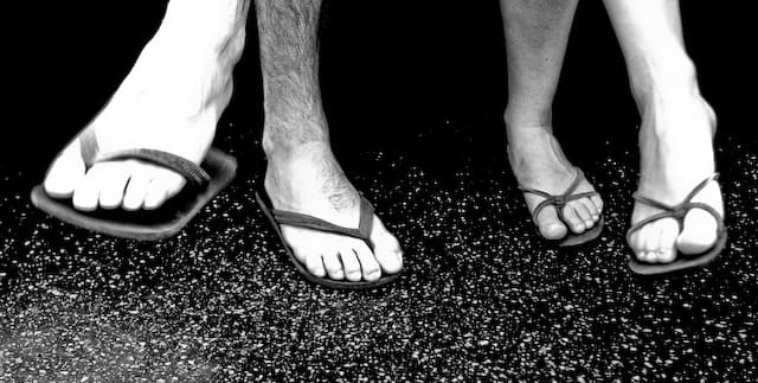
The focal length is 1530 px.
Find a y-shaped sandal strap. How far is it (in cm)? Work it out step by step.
Pixel: (143, 155)
Endpoints: (79, 144), (210, 177)
Apparent span = √((210 - 79)² + (177 - 144)²) = 135 px
Physical span ≈ 12.7 cm
Depth = focal length · physical span / apparent span = 1530 · 12.7 / 135 = 143.9 cm
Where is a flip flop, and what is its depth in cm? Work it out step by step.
Pixel: (145, 218)
Endpoints: (33, 204), (232, 178)
Apparent span = √((232 - 33)² + (204 - 178)²) = 201 px
Physical span ≈ 18.8 cm
Depth = focal length · physical span / apparent span = 1530 · 18.8 / 201 = 143.1 cm
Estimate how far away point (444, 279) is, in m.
1.541
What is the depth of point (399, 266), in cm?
153.1
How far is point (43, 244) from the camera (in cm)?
158.1
